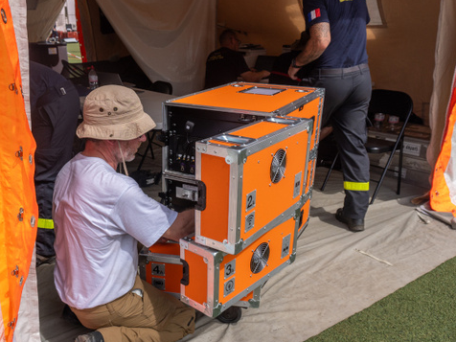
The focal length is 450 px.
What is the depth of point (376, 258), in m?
3.161
